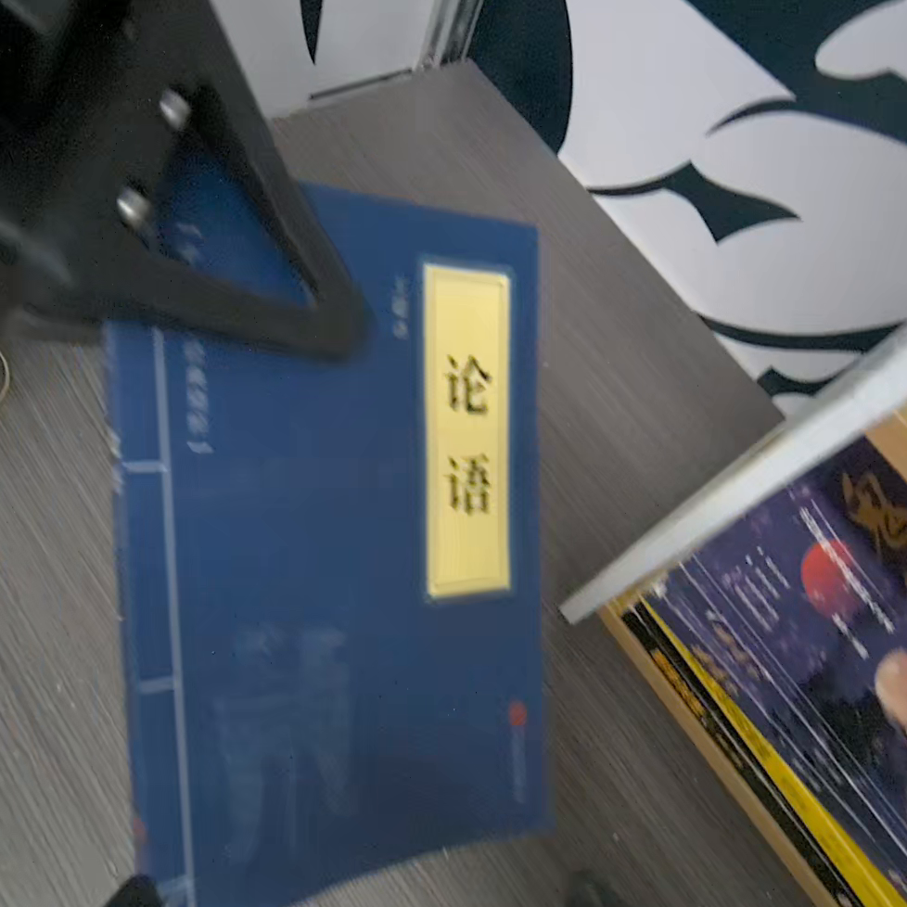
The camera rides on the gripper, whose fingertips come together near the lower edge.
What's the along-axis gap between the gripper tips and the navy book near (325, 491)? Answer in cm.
9.4cm
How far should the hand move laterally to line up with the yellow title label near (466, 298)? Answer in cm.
Right 2.6cm
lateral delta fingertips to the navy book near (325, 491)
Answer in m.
Left 0.015m
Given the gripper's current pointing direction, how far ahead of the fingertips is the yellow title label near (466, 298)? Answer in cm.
14.0cm
